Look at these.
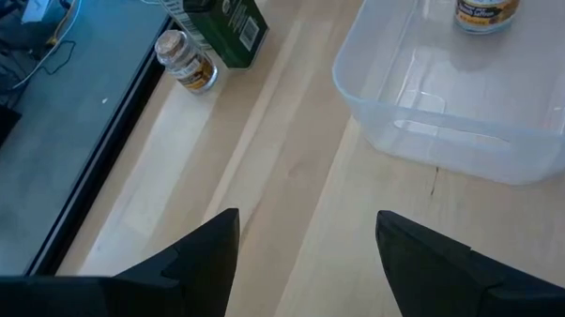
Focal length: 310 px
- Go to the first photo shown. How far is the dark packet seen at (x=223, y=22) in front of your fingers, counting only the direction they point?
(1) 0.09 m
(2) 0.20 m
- (2)
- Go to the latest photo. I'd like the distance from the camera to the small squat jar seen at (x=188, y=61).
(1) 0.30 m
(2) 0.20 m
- (1)
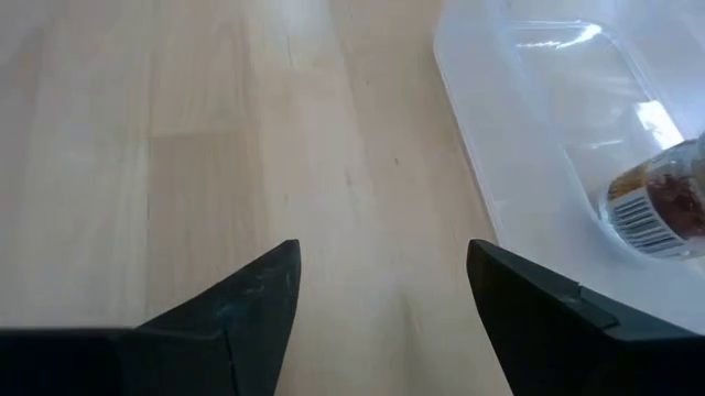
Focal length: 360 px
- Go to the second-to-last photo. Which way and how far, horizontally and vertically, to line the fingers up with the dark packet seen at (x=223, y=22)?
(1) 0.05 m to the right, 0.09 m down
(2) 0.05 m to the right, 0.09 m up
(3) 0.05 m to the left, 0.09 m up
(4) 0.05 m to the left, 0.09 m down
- (3)
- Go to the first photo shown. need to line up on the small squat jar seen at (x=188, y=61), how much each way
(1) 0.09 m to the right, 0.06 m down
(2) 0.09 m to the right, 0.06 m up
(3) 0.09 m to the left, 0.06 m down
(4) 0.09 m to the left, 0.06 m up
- (4)
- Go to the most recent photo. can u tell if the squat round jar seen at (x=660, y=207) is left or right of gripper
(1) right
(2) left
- (1)
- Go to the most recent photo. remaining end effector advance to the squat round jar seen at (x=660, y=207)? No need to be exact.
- 0.03 m
